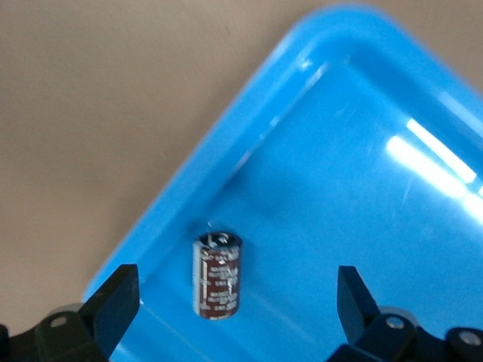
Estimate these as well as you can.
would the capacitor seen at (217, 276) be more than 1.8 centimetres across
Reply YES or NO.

YES

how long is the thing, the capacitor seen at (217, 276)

Roughly 5.1 centimetres

